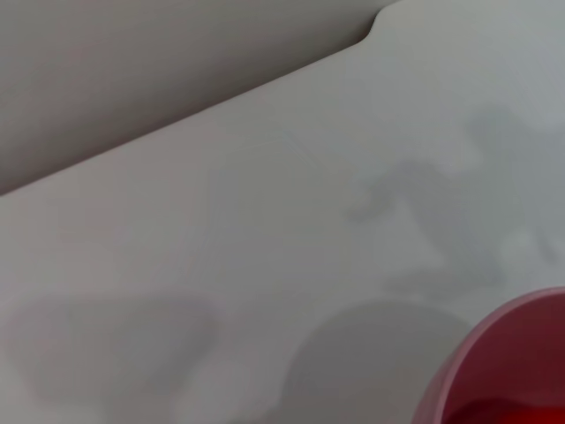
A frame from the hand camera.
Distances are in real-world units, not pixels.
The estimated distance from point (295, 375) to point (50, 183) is 18.5 cm.
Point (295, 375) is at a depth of 28.3 cm.
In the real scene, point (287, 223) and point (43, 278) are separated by 14.1 cm, point to point.
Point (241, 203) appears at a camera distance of 33.7 cm.
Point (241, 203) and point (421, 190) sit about 12.3 cm from each other.
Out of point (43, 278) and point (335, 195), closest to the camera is point (43, 278).
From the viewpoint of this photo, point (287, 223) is 33.3 cm away.
